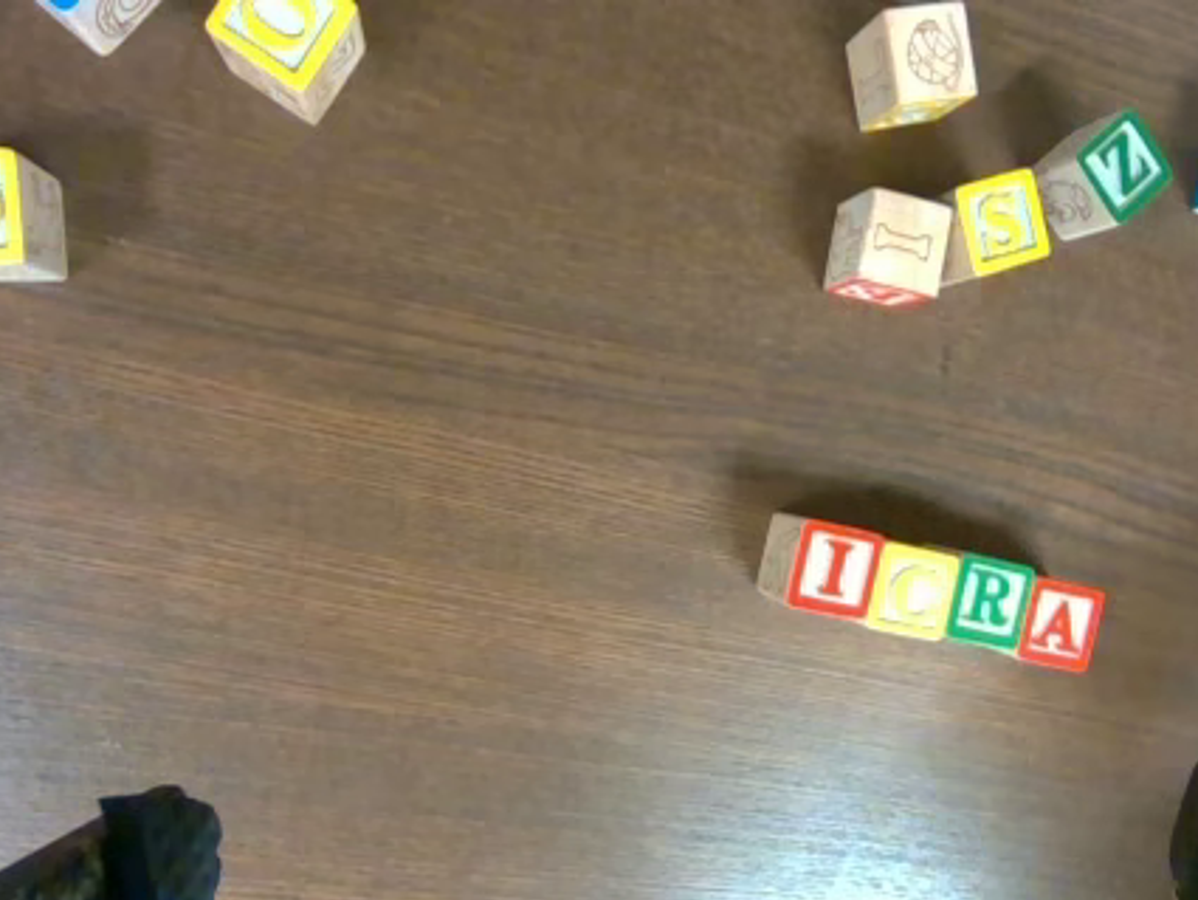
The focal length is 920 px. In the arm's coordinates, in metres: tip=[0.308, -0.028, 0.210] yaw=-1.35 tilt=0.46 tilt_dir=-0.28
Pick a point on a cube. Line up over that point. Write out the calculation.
Cube: pixel (911, 71)
Going straight down, the gripper lands at: (512, 572)
Gap right in the picture ≈ 0.127 m
Gap up in the picture ≈ 0.165 m
Picture right, in the arm's axes = (cos(yaw), sin(yaw)) = (cos(-1.35), sin(-1.35)) = (0.219, -0.976)
Picture up, in the arm's axes = (-sin(yaw), cos(yaw)) = (0.976, 0.219)
Move = gap right × picture right + gap up × picture up = 0.127 × (0.219, -0.976) + 0.165 × (0.976, 0.219) = (0.189, -0.088) m
New position = tip + move = (0.308, -0.028) + (0.189, -0.088) = (0.497, -0.116) m
Length of the move = √(0.189² + (-0.088)²) = 0.208 m
Lined up to begin with (within 0.02 m)? 0.208 ≥ 0.02, so no
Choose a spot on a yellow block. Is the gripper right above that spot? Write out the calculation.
Yellow block: pixel (920, 574)
Going straight down, the gripper lands at: (512, 572)
Gap right in the picture ≈ 0.136 m
Gap up in the picture ≈ 0.000 m
Picture right, in the arm's axes = (cos(yaw), sin(yaw)) = (cos(-1.35), sin(-1.35)) = (0.219, -0.976)
Picture up, in the arm's axes = (-sin(yaw), cos(yaw)) = (0.976, 0.219)
Move = gap right × picture right + gap up × picture up = 0.136 × (0.219, -0.976) + 0.000 × (0.976, 0.219) = (0.030, -0.133) m
New position = tip + move = (0.308, -0.028) + (0.030, -0.133) = (0.338, -0.161) m
Length of the move = √(0.030² + (-0.133)²) = 0.136 m
Lined up (within 0.02 m)? 0.136 ≥ 0.02, so no
